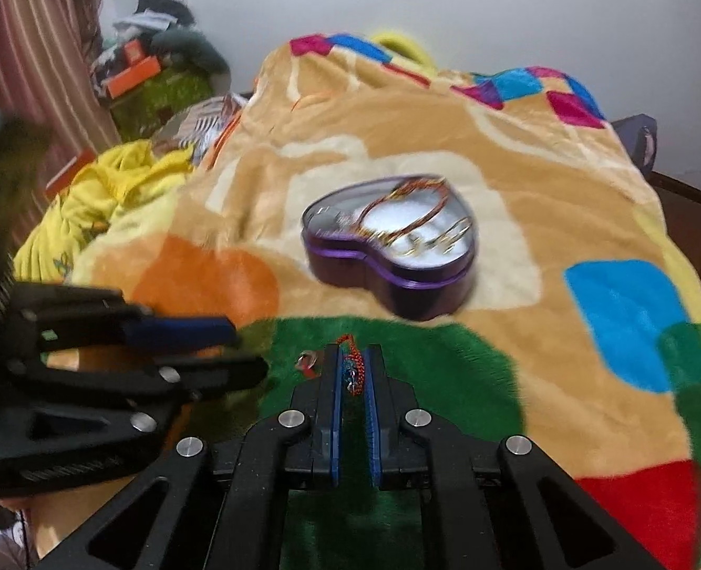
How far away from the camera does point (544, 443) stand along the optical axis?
105 millimetres

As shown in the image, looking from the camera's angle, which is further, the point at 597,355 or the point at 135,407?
the point at 597,355

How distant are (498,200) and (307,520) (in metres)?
0.235

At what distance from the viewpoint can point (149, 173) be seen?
47.4cm

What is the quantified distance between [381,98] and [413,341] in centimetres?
27.2

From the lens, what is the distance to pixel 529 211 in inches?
8.21

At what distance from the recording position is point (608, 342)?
131 mm

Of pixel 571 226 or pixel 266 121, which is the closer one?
pixel 571 226

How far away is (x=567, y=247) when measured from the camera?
18.3cm

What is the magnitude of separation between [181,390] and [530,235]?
0.712ft

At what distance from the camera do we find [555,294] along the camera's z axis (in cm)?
16.1

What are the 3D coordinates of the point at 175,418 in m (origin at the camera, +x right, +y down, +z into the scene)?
(-0.059, 0.046, 0.092)

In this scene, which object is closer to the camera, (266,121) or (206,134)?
(266,121)

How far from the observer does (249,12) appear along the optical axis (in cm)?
110.7

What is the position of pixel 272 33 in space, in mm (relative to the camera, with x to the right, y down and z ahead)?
(-375, -1213, 1195)

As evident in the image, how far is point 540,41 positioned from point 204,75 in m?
1.679

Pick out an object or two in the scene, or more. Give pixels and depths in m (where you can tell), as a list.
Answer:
- red bracelet (353, 372)
- blanket (452, 364): 0.139 m
- purple heart-shaped tin (399, 275): 0.151 m

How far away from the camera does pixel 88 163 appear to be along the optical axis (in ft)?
3.029
